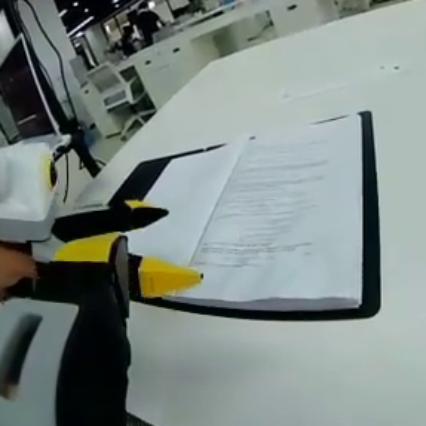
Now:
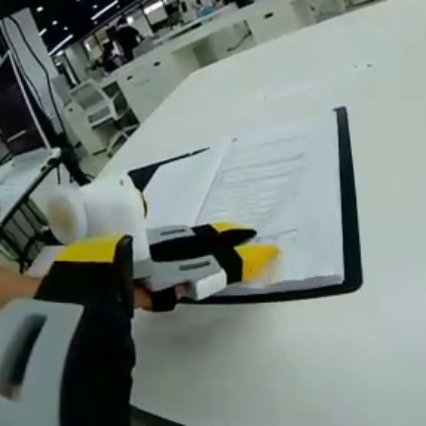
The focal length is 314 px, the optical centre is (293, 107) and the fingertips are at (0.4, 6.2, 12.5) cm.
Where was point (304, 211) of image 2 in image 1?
[322, 223]
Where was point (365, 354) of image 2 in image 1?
[378, 382]
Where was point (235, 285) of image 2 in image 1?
[244, 298]
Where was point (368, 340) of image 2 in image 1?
[382, 369]
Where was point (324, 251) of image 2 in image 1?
[341, 269]
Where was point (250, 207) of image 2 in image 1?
[264, 213]
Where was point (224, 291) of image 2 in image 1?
[233, 304]
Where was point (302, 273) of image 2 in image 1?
[316, 292]
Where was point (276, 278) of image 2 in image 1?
[288, 295]
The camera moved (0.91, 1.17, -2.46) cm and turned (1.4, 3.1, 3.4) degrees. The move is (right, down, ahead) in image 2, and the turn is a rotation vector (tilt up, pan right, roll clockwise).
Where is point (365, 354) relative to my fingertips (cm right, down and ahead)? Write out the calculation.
Match in image 1: (378, 382)
Lens distortion: too large to triangulate
Estimated depth ≈ 16.9 cm
Right of the camera ≈ 5.2 cm
Down from the camera ≈ 17.7 cm
Offset = (right, down, depth) - fingertips = (5.2, 17.7, 16.9) - (0.4, 6.2, 12.5) = (4.8, 11.5, 4.4) cm
Between the fingers? no
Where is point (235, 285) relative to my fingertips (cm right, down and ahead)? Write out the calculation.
Match in image 1: (244, 298)
Lens distortion: too large to triangulate
Estimated depth ≈ 25.8 cm
Right of the camera ≈ -5.4 cm
Down from the camera ≈ 16.8 cm
Offset = (right, down, depth) - fingertips = (-5.4, 16.8, 25.8) - (0.4, 6.2, 12.5) = (-5.8, 10.6, 13.3) cm
Between the fingers? no
